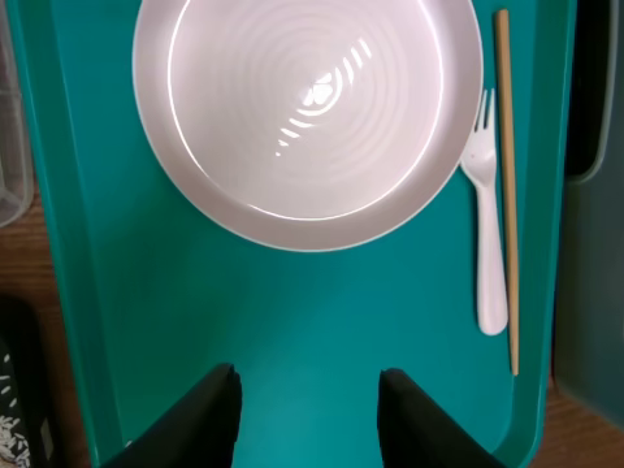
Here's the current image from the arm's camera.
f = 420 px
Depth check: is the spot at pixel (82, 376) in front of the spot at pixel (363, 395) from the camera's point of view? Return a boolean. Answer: true
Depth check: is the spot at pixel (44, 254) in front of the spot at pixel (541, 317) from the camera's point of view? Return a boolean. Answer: true
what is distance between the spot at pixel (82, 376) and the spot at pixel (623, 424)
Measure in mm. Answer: 330 mm
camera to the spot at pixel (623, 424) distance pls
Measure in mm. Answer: 258 mm
